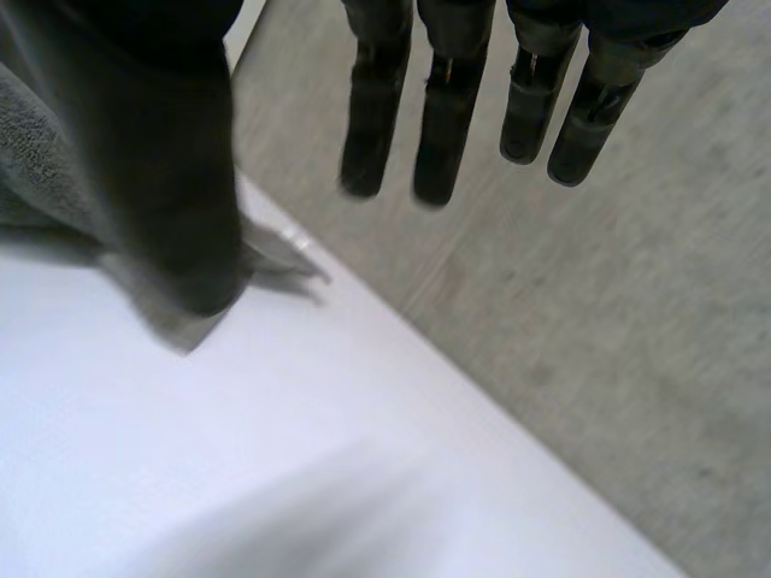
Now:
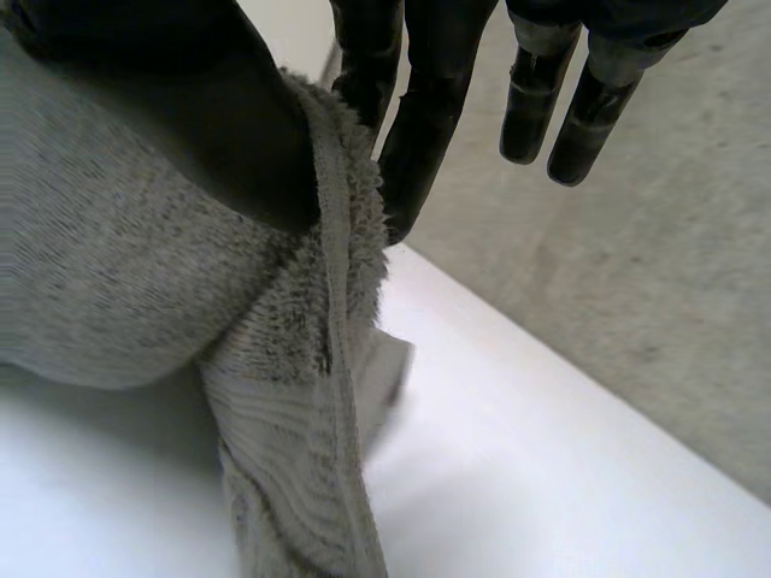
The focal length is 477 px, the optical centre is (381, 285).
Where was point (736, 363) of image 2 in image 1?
[619, 390]
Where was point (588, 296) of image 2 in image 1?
[492, 313]
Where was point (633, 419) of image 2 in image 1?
[521, 439]
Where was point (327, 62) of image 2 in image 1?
[253, 36]
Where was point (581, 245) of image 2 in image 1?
[490, 261]
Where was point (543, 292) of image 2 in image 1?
[450, 304]
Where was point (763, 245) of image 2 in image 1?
[653, 279]
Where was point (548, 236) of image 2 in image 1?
[459, 249]
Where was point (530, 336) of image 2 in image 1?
[433, 348]
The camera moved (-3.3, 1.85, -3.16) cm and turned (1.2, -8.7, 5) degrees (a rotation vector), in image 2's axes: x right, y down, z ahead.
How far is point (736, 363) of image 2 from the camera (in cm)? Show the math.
Same point in image 1: (619, 390)
Lens distortion: small
With the camera's turn undone = (619, 390) rotated by (-1.2, 8.7, -5) degrees = (729, 385)
Shift in y = 385 - 363 = 22 px
Pixels from centre = 385 - 285 = 100 px
Depth = (focal length · move down - pixels from centre · move ahead) / shift = (477 · 1.85 - 100 · (-3.16)) / 22 = (882.45 - (-316)) / 22 = 1198.45 / 22 = 54.5 cm
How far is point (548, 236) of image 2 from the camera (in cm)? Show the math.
Same point in image 1: (459, 249)
Lens distortion: small
With the camera's turn undone = (459, 249) rotated by (-1.2, 8.7, -5) degrees = (532, 248)
Shift in x = 532 - 548 = -16 px
Pixels from centre = 532 - 381 = 151 px
Depth = (focal length · move right - pixels from centre · move ahead) / shift = (477 · (-3.3) - 151 · (-3.16)) / (-16) = (-1574.1 - (-477.16)) / (-16) = -1096.94 / (-16) = 68.6 cm
